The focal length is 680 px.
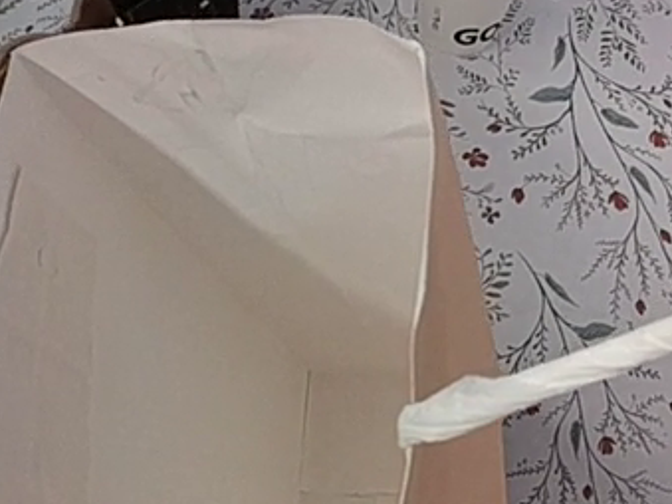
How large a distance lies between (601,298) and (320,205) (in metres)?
0.27

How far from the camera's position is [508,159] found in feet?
1.49

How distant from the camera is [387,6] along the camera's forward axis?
522 mm

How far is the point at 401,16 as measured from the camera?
1.697 feet

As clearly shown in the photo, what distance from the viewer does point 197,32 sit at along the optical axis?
149 mm

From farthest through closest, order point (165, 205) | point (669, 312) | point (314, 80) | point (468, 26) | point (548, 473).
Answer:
point (468, 26) > point (669, 312) > point (548, 473) > point (165, 205) > point (314, 80)

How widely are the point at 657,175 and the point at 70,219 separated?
0.41 metres

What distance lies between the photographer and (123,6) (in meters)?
0.34

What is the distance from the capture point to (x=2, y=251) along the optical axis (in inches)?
6.35

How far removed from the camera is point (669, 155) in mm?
463

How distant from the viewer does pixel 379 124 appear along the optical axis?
166mm

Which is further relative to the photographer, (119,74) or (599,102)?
(599,102)

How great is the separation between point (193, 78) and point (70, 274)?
0.07m

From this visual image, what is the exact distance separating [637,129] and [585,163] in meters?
0.06

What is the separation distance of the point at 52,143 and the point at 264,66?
0.198 ft

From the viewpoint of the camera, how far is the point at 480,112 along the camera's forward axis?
1.555 feet

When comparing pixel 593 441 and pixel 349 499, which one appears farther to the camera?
pixel 593 441

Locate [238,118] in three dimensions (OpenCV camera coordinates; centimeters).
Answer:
(-2.5, -3.5, 17.2)

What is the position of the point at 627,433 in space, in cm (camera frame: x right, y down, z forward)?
(17.5, 10.7, 36.9)

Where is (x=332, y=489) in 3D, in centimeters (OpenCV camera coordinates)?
(-0.3, 12.4, 34.0)

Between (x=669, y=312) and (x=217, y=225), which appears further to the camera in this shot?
(x=669, y=312)

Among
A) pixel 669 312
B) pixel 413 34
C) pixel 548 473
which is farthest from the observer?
pixel 413 34
